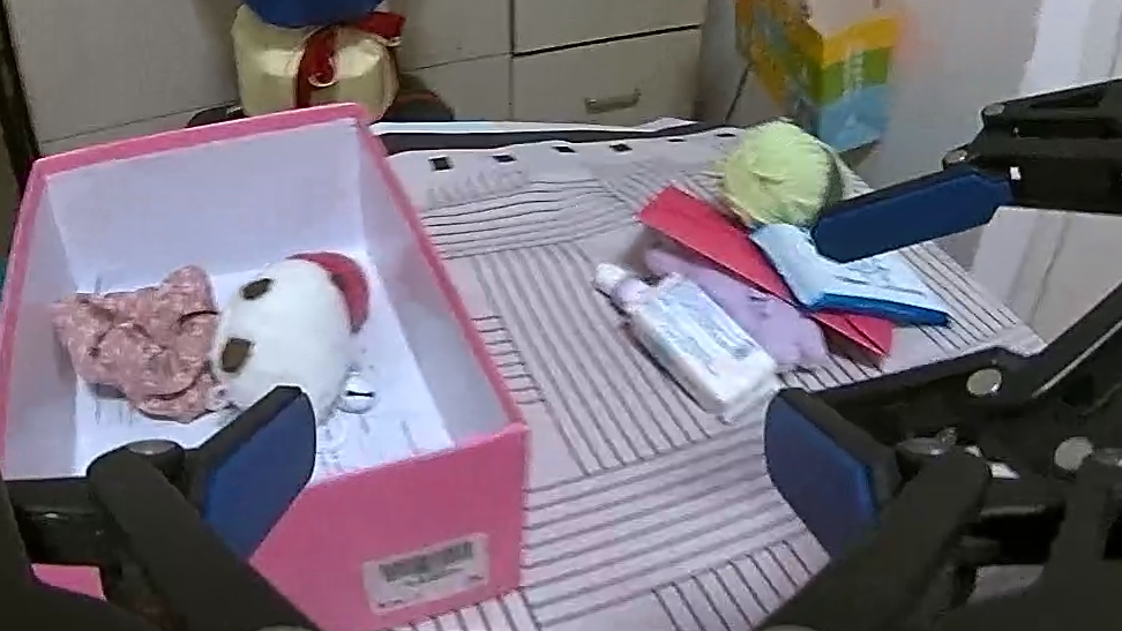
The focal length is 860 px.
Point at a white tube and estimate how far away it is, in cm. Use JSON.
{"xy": [687, 340], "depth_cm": 47.0}
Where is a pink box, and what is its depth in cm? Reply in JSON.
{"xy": [454, 494], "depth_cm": 29.8}
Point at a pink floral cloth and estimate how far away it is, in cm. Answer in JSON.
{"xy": [136, 335], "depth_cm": 42.5}
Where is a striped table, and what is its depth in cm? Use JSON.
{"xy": [613, 525], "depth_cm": 39.3}
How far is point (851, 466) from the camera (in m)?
0.106
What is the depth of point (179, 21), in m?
1.067
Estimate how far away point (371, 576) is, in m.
0.306
